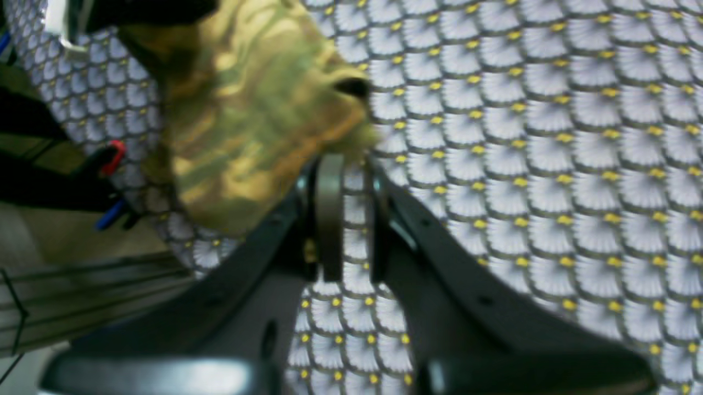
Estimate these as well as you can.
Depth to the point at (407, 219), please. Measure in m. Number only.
0.08
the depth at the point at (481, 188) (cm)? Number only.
22
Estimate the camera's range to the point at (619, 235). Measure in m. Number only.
0.20
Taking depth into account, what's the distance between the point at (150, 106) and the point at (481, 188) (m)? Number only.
0.32
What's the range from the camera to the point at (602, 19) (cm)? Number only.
20
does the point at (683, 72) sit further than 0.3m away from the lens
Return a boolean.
False
